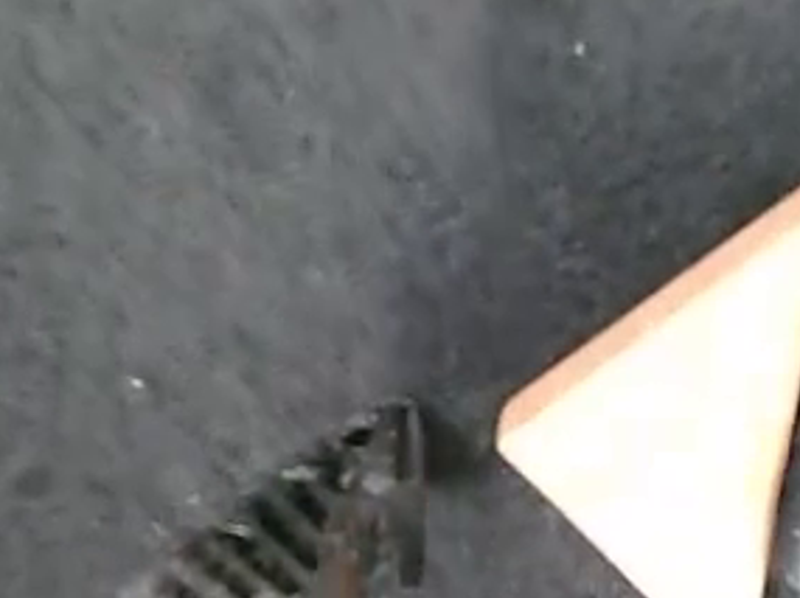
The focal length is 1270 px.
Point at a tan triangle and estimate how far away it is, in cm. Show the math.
Position in the image: (652, 436)
Edge pixels: (524, 388), (789, 437)
Apparent span = √((789 − 524)² + (437 − 388)²) = 269 px
Real span ≈ 2.5 cm
Distance = focal length × real span / apparent span = 1270 × 2.5 / 269 = 11.8 cm
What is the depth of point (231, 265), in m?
0.12
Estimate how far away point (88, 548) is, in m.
0.13
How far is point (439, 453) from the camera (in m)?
0.13
